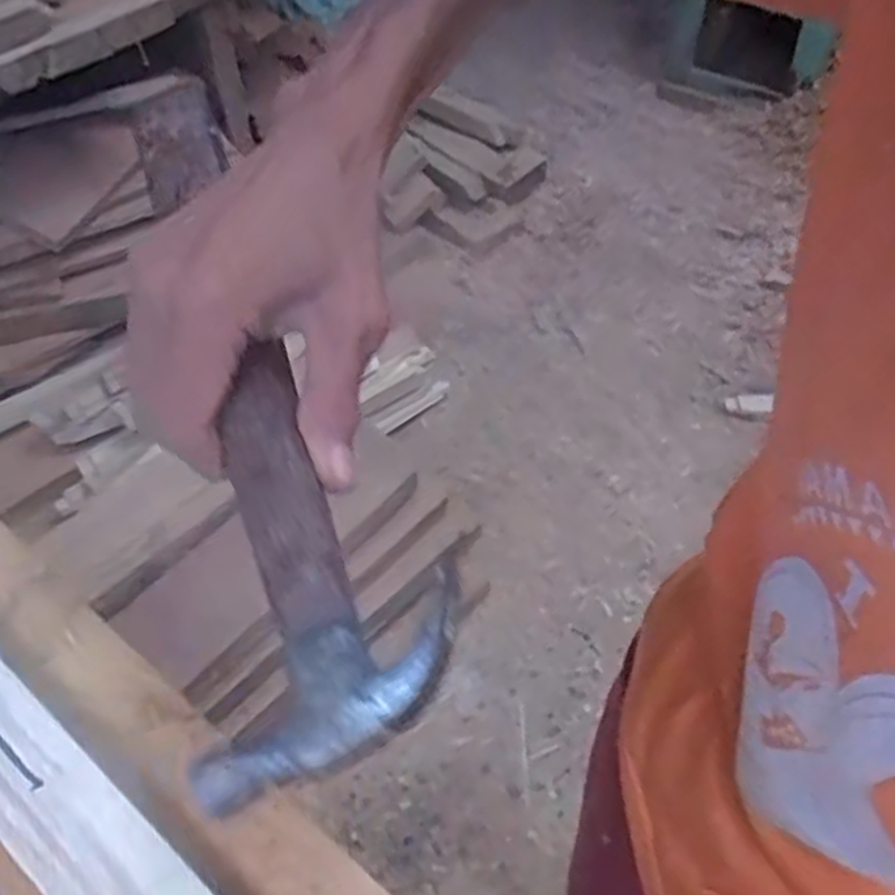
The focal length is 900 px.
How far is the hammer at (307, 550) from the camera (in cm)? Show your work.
Edge pixels: (261, 339), (223, 817)
Real size across the line of sight ≈ 18.7 cm
Apparent size = √((261 - 223)² + (817 - 339)²) = 480 px
Distance from the camera = focal length × real size / apparent size = 900 × 18.7 / 480 = 35.1 cm
